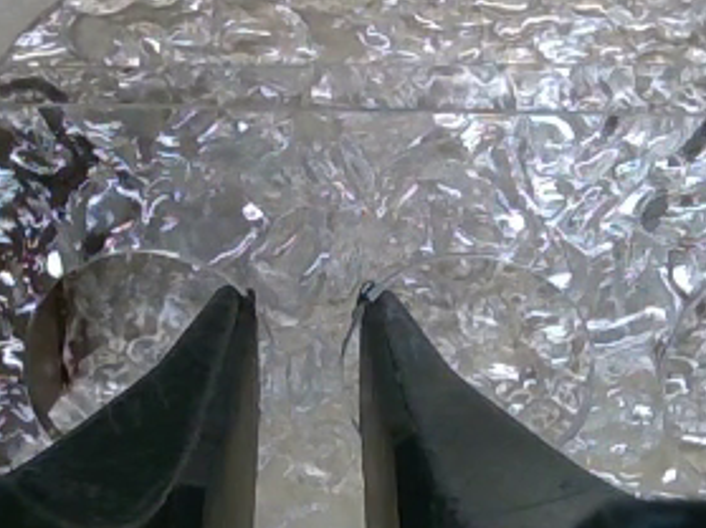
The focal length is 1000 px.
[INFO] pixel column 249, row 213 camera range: 0.14 m
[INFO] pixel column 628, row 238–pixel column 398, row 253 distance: 0.03 m
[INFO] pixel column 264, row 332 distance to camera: 0.14 m
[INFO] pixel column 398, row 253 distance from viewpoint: 0.14 m
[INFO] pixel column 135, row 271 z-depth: 0.15 m
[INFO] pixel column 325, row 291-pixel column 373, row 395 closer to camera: pixel column 373, row 395
